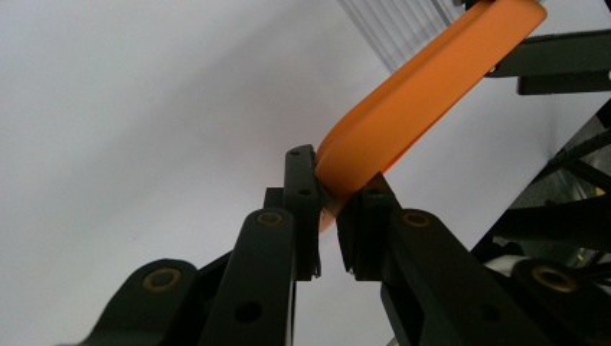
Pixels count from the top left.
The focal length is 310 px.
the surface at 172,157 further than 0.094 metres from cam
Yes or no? Yes.
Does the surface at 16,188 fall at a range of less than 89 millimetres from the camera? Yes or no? No.
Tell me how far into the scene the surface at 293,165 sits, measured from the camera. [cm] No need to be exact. 10 centimetres.
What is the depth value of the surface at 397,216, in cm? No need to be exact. 8 centimetres.
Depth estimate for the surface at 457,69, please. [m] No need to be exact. 0.07 metres.
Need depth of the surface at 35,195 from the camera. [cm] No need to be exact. 19 centimetres.
